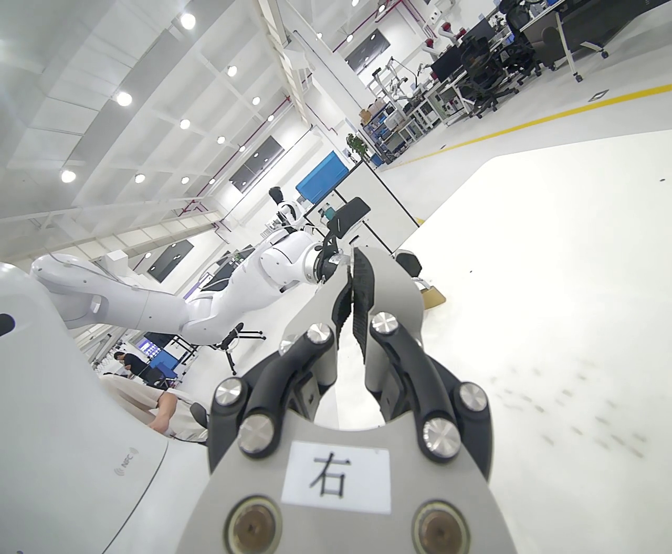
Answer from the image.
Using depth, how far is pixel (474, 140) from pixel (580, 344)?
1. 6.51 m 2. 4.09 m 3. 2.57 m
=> 2
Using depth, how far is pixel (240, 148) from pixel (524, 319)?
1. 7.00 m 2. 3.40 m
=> 1
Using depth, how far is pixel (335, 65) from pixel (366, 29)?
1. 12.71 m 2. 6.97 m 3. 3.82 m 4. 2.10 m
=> 4
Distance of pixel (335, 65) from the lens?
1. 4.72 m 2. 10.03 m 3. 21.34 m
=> 1
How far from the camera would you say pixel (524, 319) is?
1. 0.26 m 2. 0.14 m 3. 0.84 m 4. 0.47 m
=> 1
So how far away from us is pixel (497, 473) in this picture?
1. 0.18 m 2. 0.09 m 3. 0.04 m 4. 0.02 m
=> 1
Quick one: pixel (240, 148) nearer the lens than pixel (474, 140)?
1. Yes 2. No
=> 2
